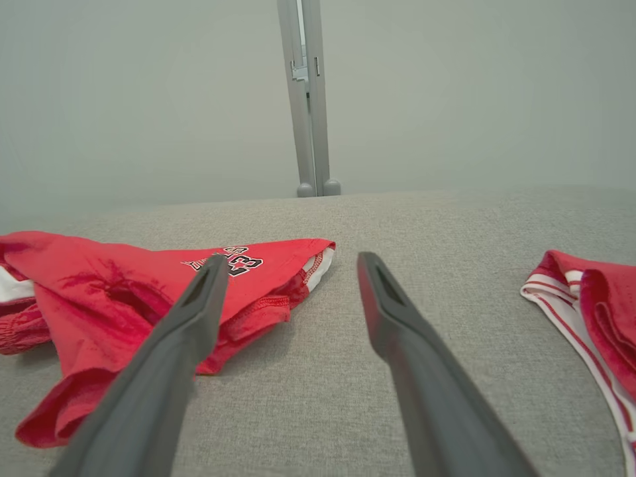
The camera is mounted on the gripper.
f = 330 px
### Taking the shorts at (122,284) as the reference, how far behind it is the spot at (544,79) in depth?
About 41.3 cm

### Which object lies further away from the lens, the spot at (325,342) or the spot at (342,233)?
The spot at (342,233)

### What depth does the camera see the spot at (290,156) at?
About 72.3 cm

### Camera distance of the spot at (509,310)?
About 24.8 cm

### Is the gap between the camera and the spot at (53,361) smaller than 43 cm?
Yes

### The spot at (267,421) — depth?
About 18.8 cm

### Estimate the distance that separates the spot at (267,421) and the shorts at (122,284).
About 14.5 cm

